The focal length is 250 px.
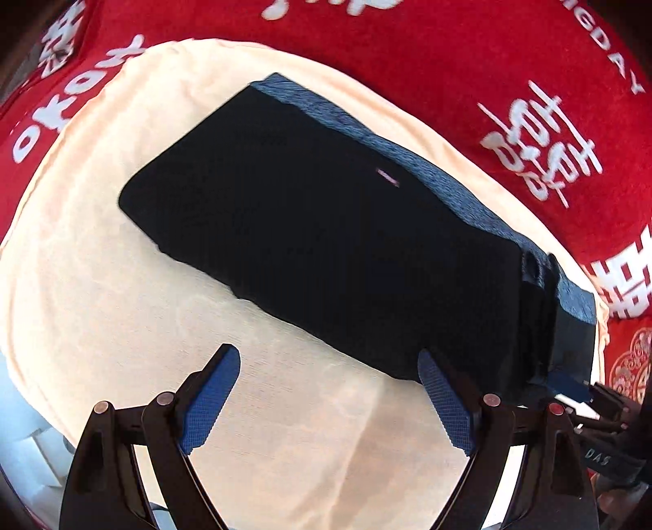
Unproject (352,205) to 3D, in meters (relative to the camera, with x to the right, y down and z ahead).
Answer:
(0.020, -0.055, 0.190)

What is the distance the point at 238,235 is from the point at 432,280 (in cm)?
15.4

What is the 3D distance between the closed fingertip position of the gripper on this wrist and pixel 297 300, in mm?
47

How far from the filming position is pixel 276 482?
0.148m

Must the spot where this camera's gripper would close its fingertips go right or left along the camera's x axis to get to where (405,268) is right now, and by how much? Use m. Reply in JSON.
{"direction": "right", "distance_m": 0.062}

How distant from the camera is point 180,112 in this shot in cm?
17.1

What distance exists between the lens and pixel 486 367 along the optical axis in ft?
0.623

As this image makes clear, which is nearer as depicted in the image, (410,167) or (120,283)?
(120,283)

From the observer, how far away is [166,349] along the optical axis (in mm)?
146

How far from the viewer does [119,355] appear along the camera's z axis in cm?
13.3

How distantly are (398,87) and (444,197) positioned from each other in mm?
160

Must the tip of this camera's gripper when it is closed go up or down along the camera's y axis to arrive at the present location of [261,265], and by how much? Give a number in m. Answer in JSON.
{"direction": "up", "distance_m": 0.042}

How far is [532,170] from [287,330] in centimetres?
37.2

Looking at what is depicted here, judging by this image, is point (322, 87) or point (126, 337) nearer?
point (126, 337)

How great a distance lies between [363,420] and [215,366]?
0.139 meters

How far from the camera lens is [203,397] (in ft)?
0.242

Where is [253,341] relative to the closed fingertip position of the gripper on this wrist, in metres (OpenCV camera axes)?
(-0.049, 0.010, 0.032)

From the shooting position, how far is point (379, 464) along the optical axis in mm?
174

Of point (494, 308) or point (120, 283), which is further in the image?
point (494, 308)

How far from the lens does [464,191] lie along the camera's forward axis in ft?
0.769

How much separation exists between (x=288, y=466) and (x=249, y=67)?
0.381 metres

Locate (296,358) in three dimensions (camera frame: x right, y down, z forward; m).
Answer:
(-0.021, 0.057, 0.168)

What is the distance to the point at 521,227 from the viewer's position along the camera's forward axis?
0.254 metres

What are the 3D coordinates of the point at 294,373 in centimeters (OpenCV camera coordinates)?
(-2.3, 6.8, 16.6)

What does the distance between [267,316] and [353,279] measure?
2.57 inches
